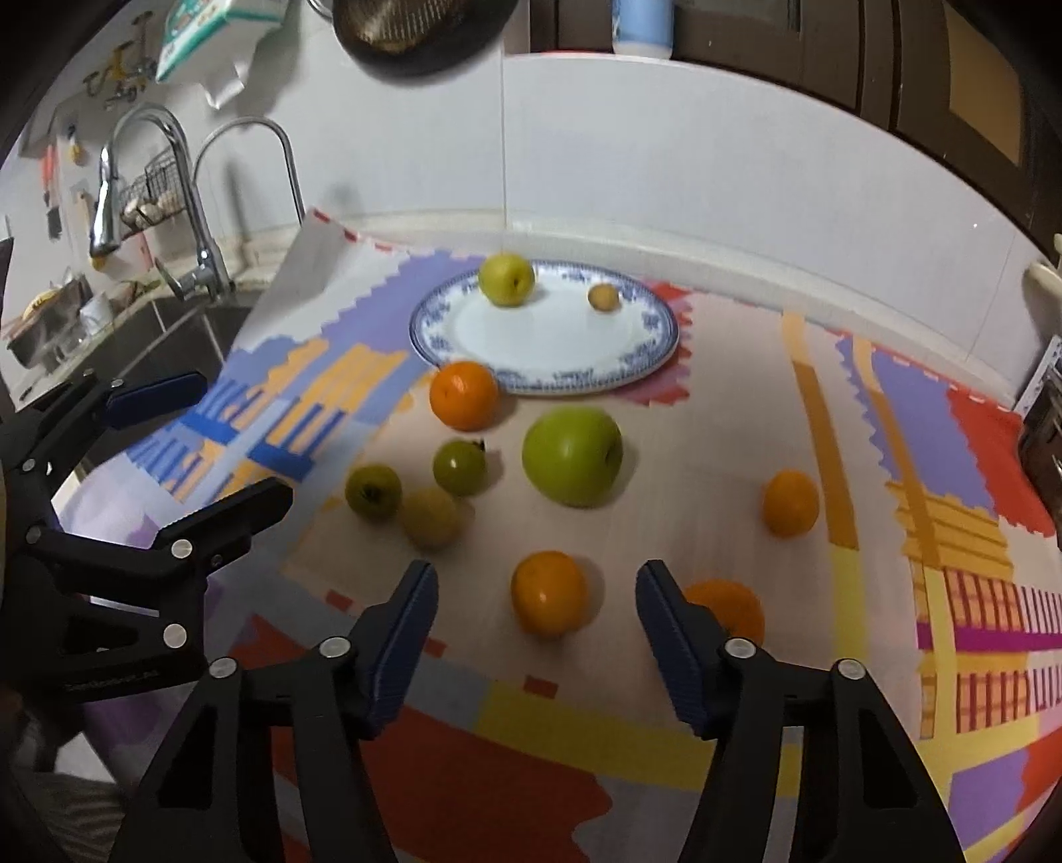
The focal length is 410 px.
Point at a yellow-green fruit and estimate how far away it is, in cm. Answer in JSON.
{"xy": [507, 280], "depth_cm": 31.9}
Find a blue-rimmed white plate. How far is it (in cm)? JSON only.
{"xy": [564, 378], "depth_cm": 26.0}
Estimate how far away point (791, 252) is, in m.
0.313
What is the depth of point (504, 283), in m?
0.320
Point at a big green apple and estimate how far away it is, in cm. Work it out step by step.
Location: (572, 455)
Edges: (522, 447), (622, 463)
Size in the image = √((622 − 522)² + (463 − 447)²) = 101 px
Actual size ≈ 4.8 cm
Distance from the camera = focal length × actual size / size in the image = 410 × 4.8 / 101 = 19.5 cm
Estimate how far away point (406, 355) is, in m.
0.300
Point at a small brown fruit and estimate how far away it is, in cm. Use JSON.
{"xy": [604, 296], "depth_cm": 32.9}
